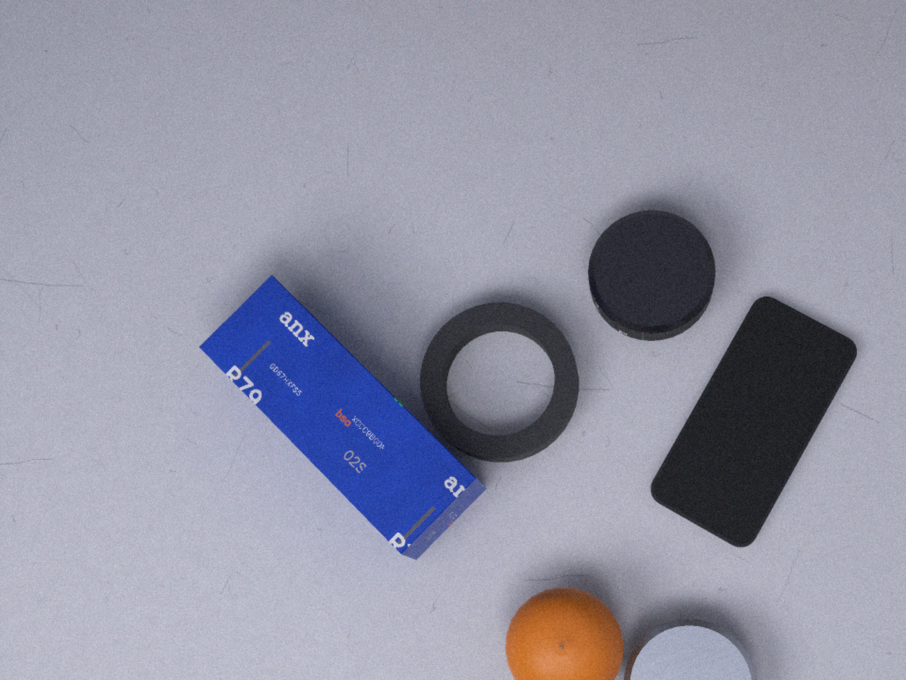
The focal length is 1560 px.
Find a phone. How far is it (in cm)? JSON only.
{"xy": [753, 421], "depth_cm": 104.4}
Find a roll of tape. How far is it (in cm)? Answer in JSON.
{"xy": [476, 328], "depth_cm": 106.3}
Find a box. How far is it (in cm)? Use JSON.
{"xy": [343, 419], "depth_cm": 101.5}
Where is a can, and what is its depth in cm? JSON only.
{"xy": [651, 275], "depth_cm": 104.4}
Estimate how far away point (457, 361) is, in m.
1.085
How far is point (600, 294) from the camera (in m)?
1.046
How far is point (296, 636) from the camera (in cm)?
106.2
